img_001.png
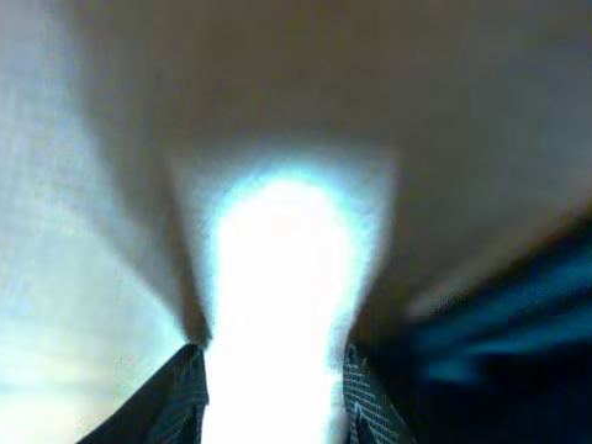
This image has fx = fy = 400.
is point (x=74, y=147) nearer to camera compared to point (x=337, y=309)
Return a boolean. true
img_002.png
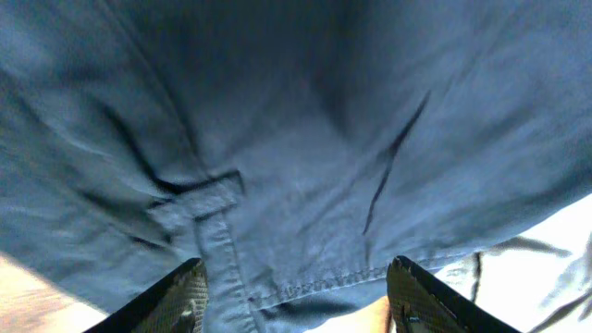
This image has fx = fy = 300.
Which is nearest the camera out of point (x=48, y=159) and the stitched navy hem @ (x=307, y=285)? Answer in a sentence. Between point (x=48, y=159) and the stitched navy hem @ (x=307, y=285), the one more in the foreground is point (x=48, y=159).
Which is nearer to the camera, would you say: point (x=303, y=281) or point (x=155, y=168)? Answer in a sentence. Out of point (x=303, y=281) and point (x=155, y=168), closest to the camera is point (x=155, y=168).
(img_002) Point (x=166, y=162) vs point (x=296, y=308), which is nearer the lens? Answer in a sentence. Comparing how far point (x=166, y=162) and point (x=296, y=308) are from the camera, the nearer is point (x=166, y=162).
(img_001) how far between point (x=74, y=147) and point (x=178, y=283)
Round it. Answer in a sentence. The distance separating point (x=74, y=147) and point (x=178, y=283) is roughly 3 centimetres.
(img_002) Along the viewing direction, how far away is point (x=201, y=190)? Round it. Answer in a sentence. The distance between the lens and point (x=201, y=190) is 13 centimetres.
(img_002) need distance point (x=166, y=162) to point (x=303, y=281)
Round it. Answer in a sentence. A straight line from point (x=166, y=162) to point (x=303, y=281) would be 9 centimetres long.
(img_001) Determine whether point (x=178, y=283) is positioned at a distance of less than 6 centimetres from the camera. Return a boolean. false
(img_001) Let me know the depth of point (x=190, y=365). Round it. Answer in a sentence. Point (x=190, y=365) has a depth from the camera of 8 centimetres.
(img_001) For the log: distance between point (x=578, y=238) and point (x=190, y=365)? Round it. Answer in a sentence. The Euclidean distance from point (x=578, y=238) to point (x=190, y=365) measures 8 centimetres.
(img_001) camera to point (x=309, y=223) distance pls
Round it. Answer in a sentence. In camera coordinates, point (x=309, y=223) has a depth of 7 centimetres.
